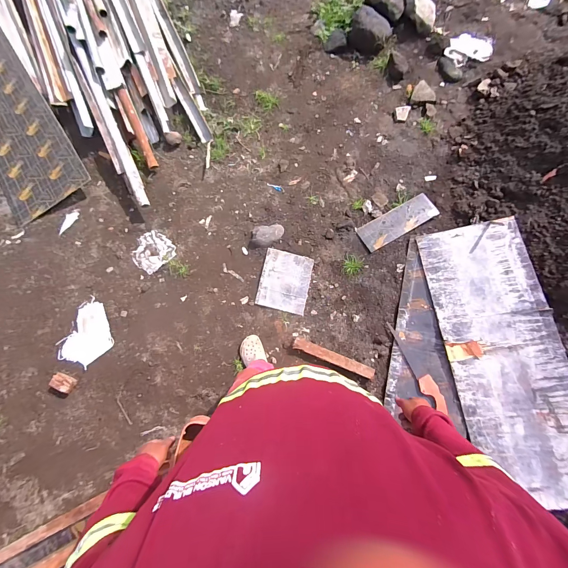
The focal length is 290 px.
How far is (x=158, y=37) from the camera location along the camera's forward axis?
171.8 centimetres

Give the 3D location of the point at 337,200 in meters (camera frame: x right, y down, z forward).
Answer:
(0.303, -0.470, 1.605)

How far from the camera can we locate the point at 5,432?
1186 mm

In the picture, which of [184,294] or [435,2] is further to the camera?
[435,2]

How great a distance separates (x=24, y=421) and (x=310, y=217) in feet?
5.205

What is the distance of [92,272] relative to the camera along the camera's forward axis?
1.417 metres

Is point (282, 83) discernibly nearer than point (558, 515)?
No

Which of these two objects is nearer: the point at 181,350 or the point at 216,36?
the point at 181,350

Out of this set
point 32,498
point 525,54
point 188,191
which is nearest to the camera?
point 32,498

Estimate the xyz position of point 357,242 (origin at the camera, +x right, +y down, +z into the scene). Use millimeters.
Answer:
(397, -224, 1544)

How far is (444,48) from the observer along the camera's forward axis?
182.5 cm

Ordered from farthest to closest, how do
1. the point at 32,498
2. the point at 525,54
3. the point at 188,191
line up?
the point at 525,54
the point at 188,191
the point at 32,498

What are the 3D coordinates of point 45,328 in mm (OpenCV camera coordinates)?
(-1084, 205, 1310)

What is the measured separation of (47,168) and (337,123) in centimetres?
162.8

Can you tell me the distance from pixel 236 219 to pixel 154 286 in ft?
1.757

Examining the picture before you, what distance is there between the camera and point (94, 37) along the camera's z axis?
62.07 inches

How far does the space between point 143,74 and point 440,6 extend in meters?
1.972

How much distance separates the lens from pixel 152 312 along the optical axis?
138.3cm

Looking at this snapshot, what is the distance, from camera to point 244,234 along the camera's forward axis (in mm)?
1510

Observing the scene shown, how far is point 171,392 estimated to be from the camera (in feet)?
4.145

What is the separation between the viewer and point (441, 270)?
55.82 inches

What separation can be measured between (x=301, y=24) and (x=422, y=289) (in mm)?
1896

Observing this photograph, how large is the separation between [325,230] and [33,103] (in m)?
1.760
